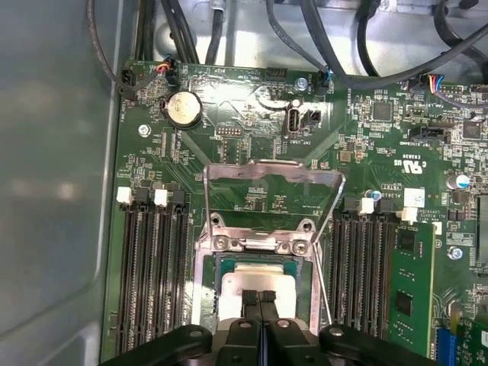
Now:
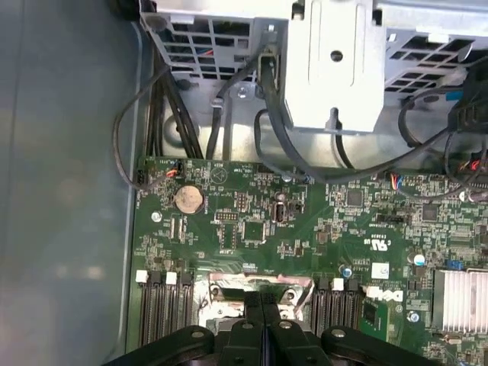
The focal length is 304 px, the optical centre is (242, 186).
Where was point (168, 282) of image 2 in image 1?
[157, 204]
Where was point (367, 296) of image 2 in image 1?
[403, 220]
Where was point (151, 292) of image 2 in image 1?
[137, 219]
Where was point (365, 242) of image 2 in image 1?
[396, 163]
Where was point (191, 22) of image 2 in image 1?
out of view
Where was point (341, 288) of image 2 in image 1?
[370, 211]
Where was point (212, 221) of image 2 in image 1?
[212, 136]
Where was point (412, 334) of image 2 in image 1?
[454, 274]
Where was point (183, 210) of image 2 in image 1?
[177, 121]
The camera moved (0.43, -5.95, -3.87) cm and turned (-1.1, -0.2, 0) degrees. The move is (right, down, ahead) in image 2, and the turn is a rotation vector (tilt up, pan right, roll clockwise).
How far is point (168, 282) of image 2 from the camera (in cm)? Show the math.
Match in image 1: (157, 204)
Lens distortion: small
Without the rotation = (157, 204) rotated by (1.1, 0.2, 0) degrees = (158, 198)
Disparity in y = 198 - 282 = -84 px
Pixels from centre = 198 - 186 = 12 px
Depth = (focal length * move down - pixels from centre * move ahead) / disparity = (304 * (-5.95) - 12 * (-3.87)) / (-84) = (-1808.8 - (-46.44)) / (-84) = -1762.36 / (-84) = 21.0 cm
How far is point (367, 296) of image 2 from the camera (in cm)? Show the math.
Match in image 1: (403, 220)
Lens distortion: small
Without the rotation = (403, 220) rotated by (1.1, 0.2, 0) degrees = (404, 214)
Disparity in y = 214 - 296 = -82 px
Pixels from centre = 214 - 186 = 28 px
Depth = (focal length * move down - pixels from centre * move ahead) / disparity = (304 * (-5.95) - 28 * (-3.87)) / (-82) = (-1808.8 - (-108.36)) / (-82) = -1700.44 / (-82) = 20.7 cm
